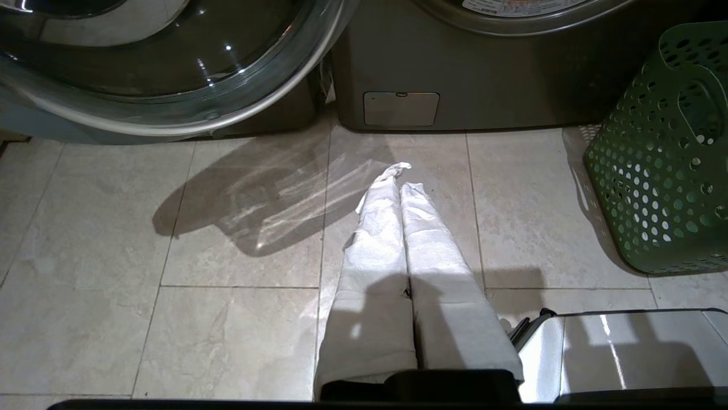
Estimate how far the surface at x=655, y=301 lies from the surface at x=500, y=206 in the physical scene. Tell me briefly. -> Just about 346 millimetres.
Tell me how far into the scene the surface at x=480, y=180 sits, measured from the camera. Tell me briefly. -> Close to 849 millimetres.
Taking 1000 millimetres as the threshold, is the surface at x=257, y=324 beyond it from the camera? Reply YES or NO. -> NO
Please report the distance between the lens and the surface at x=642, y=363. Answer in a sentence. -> The depth is 435 millimetres.
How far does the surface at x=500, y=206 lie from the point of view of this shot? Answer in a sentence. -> I'd say 820 millimetres.
